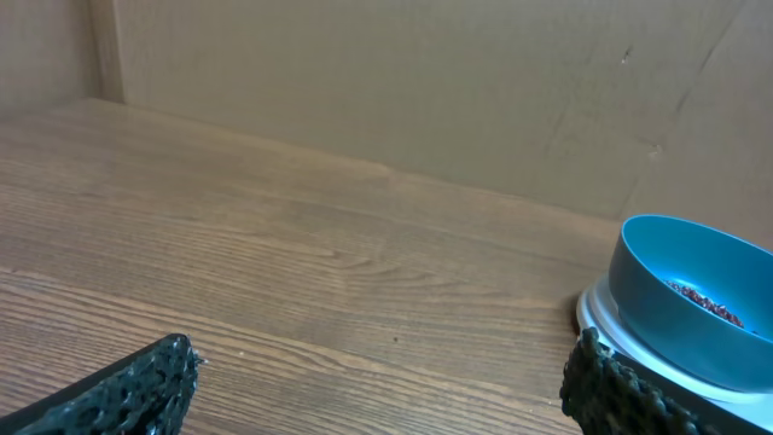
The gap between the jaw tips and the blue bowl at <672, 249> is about 40 cm.
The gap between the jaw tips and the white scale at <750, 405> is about 35 cm.
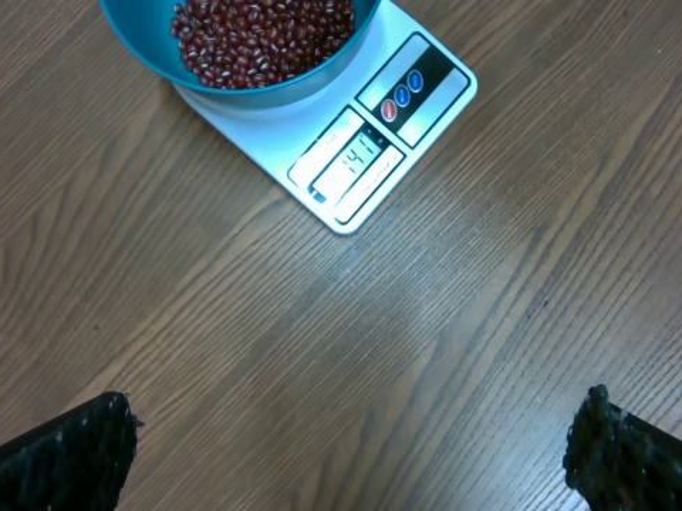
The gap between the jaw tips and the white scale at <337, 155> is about 25 cm.
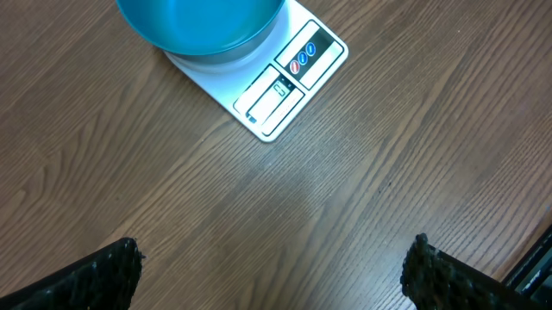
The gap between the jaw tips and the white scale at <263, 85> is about 26 cm.
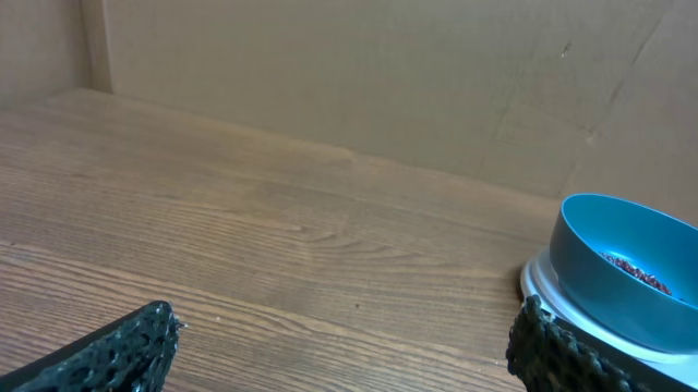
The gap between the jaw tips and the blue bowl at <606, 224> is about 40 cm.
